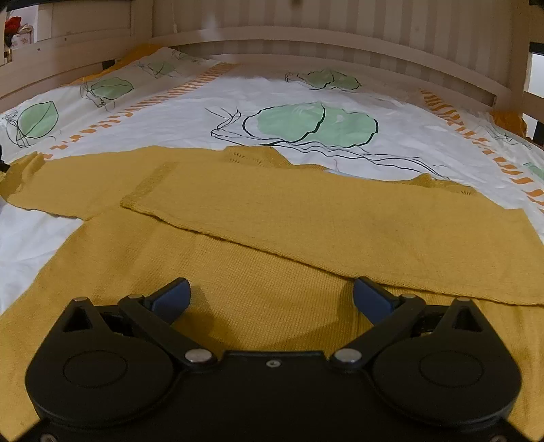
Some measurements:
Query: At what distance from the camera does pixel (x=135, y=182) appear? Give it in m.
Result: 0.214 m
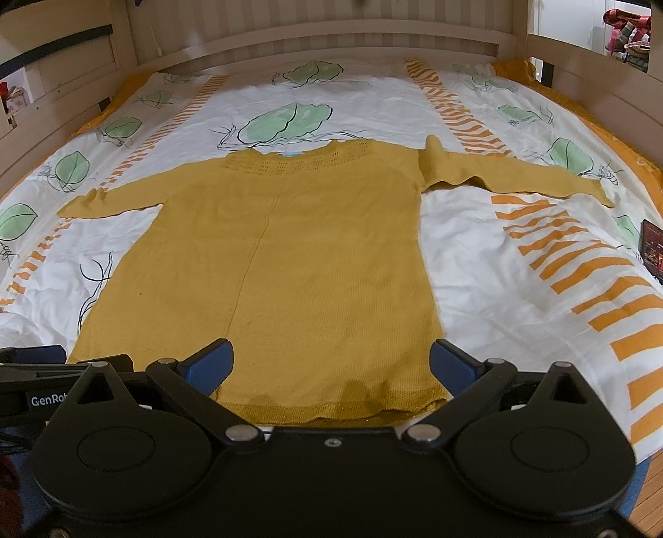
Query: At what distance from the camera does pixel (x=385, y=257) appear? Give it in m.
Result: 0.316 m
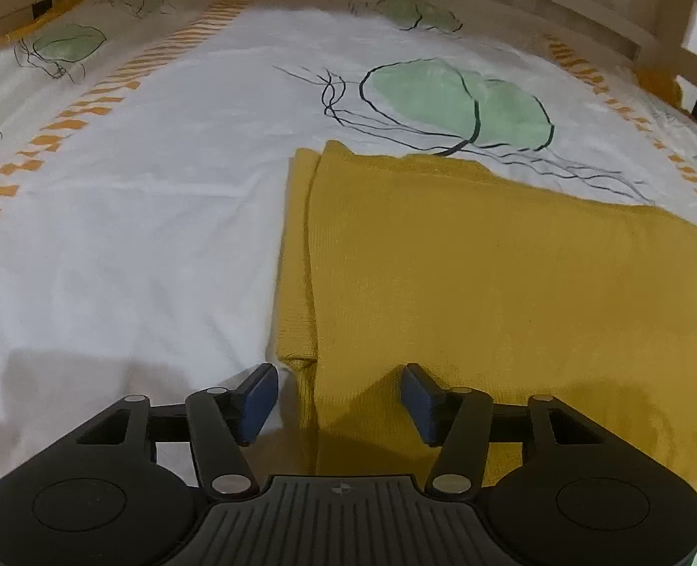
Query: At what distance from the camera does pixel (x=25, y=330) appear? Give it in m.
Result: 0.133 m
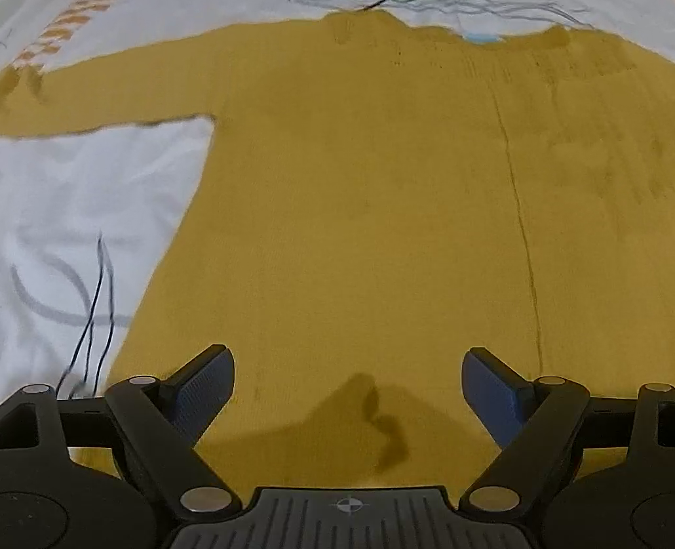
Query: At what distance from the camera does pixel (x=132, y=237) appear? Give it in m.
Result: 0.278 m
